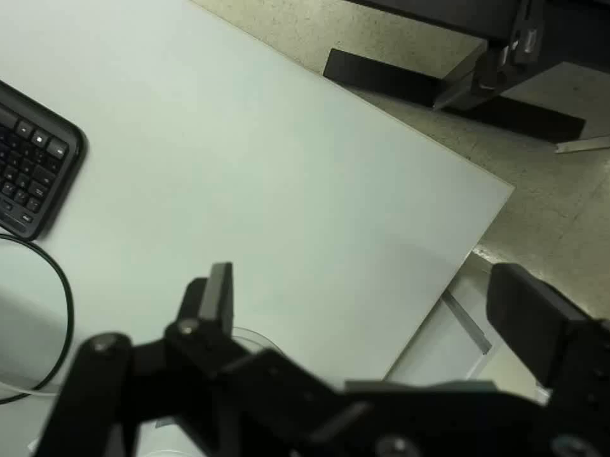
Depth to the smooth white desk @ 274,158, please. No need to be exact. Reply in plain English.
The smooth white desk @ 274,158 is at a depth of 57 centimetres.

